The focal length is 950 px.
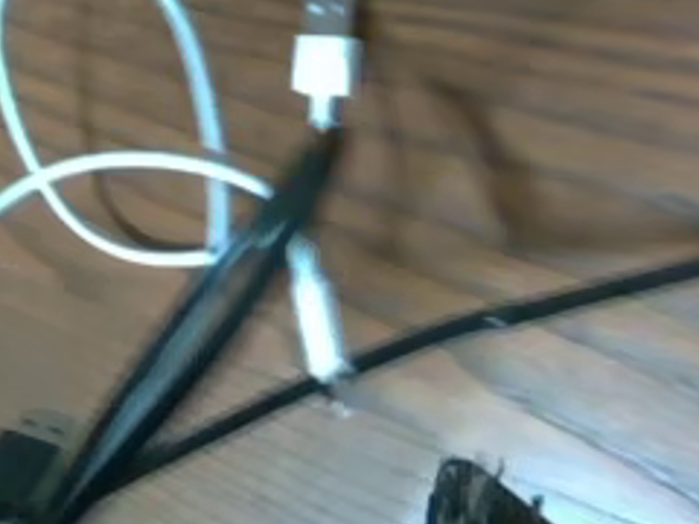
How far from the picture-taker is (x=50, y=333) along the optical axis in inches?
10.90

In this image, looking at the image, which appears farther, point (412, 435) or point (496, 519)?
point (412, 435)

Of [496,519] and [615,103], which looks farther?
[615,103]

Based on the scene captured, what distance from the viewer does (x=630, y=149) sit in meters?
0.198

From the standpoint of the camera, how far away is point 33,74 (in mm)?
279

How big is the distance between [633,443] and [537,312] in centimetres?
3.1

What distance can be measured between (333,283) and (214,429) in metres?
0.053

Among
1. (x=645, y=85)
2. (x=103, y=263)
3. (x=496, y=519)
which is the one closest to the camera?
(x=496, y=519)

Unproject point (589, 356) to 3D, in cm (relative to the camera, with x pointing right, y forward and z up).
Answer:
(4.6, 20.3, -1.9)

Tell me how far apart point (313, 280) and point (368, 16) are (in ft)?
0.209

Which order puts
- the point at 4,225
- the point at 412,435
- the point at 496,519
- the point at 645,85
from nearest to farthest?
the point at 496,519, the point at 645,85, the point at 412,435, the point at 4,225

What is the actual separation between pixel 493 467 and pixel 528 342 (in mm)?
28

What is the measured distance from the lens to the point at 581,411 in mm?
203

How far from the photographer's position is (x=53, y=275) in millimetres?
276

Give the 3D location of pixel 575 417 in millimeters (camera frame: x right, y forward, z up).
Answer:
(44, 204, -31)

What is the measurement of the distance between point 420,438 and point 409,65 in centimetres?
8.4

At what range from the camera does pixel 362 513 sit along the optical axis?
22.7 centimetres

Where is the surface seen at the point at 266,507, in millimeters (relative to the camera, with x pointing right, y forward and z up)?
(-21, 241, -62)

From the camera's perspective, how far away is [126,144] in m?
0.261

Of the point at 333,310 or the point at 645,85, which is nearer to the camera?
the point at 645,85

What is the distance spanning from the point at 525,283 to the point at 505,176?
0.075 ft

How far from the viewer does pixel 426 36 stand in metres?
0.217

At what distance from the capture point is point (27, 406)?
0.283 m
